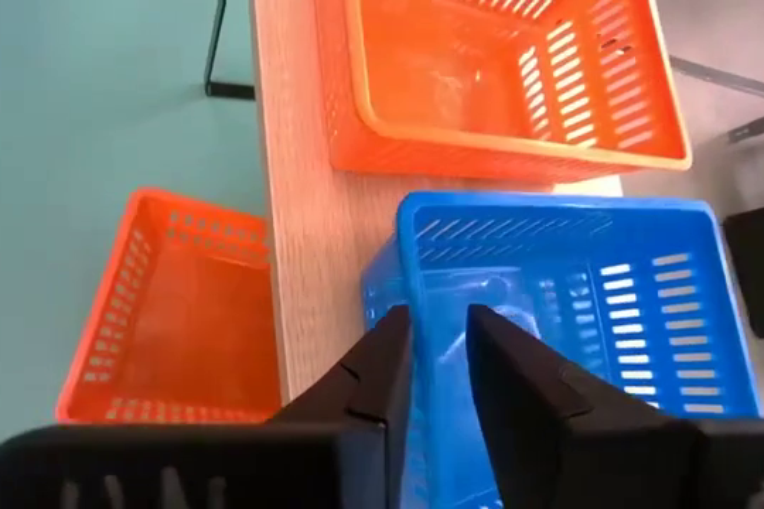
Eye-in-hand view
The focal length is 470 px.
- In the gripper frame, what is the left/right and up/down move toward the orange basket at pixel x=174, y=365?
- 14.1 centimetres to the left and 9.4 centimetres down
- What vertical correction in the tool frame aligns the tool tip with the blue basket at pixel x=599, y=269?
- 2.5 centimetres down
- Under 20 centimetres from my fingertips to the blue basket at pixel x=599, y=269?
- yes
